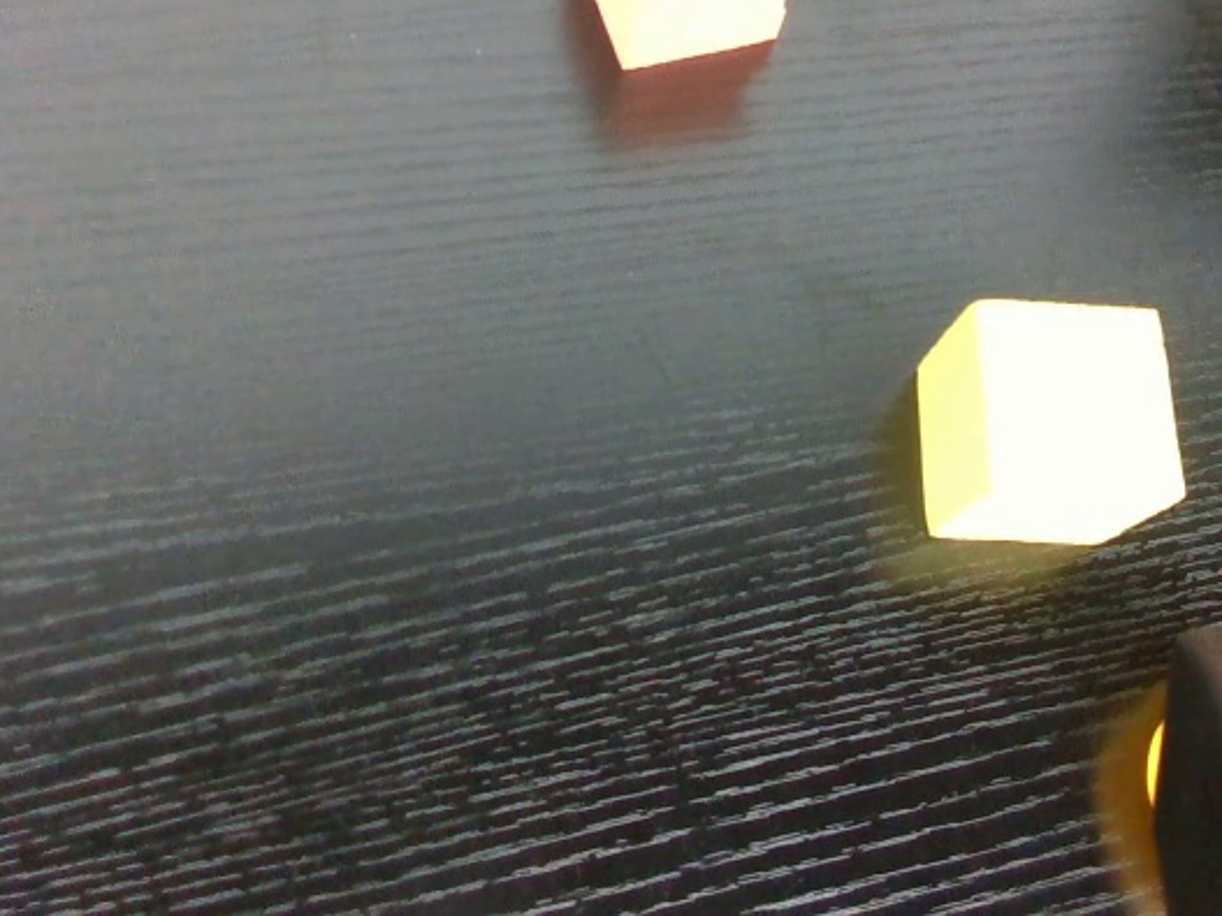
Across, is the yellow cube at [1046, 395] bigger than 1.3 inches?
=> Yes
